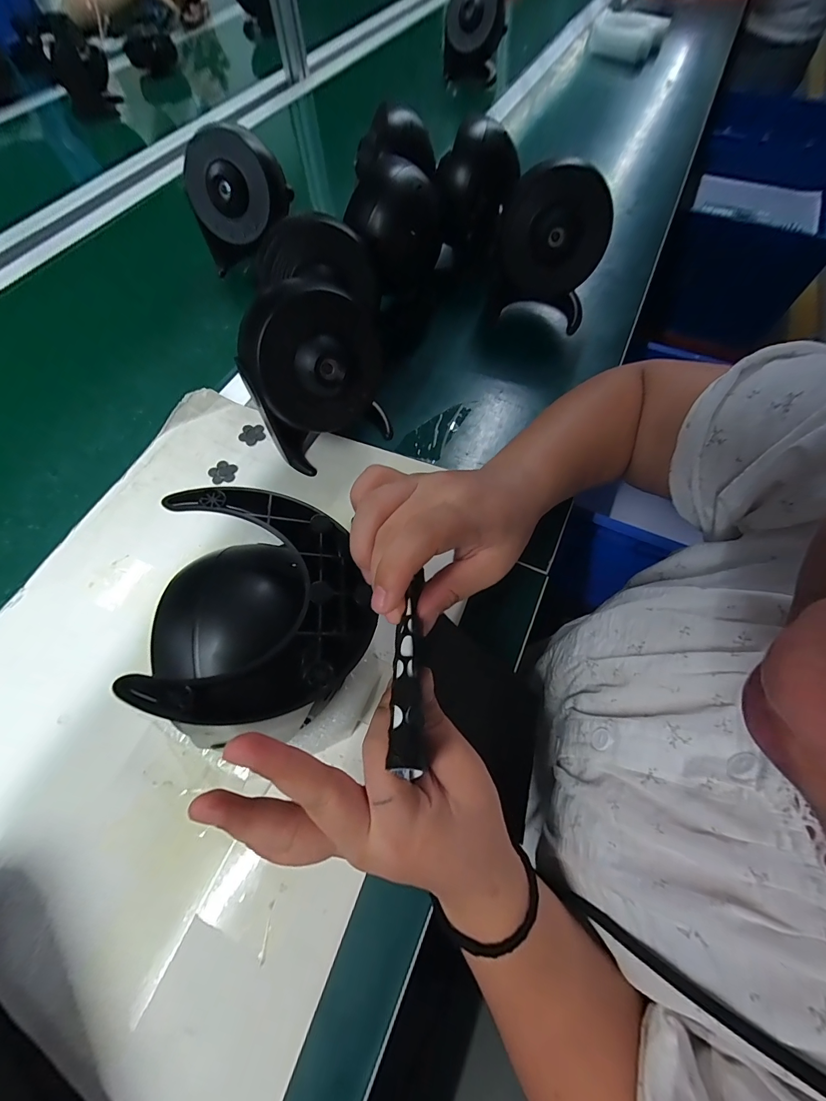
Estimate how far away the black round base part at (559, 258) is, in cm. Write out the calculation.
Endpoints: (575, 161), (532, 303)
True size ≈ 16.4 cm
Apparent size = sqrt((575 - 532)^2 + (303 - 161)^2) = 148 px
Focal length ≈ 390 px
Depth = focal length * true size / apparent size = 390 * 16.4 / 148 = 43.2 cm
